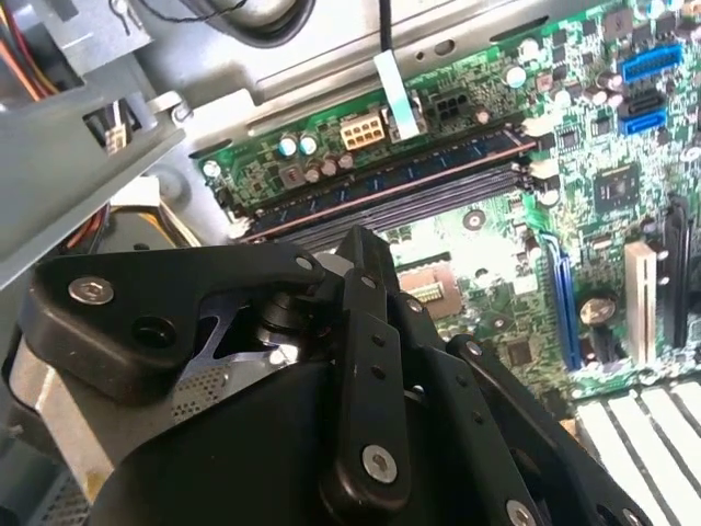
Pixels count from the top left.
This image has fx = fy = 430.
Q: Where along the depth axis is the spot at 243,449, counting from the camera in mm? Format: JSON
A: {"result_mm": 63}
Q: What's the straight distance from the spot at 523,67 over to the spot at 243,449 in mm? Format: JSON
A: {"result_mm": 192}
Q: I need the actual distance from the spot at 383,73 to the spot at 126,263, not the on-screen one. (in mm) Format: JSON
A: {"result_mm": 138}
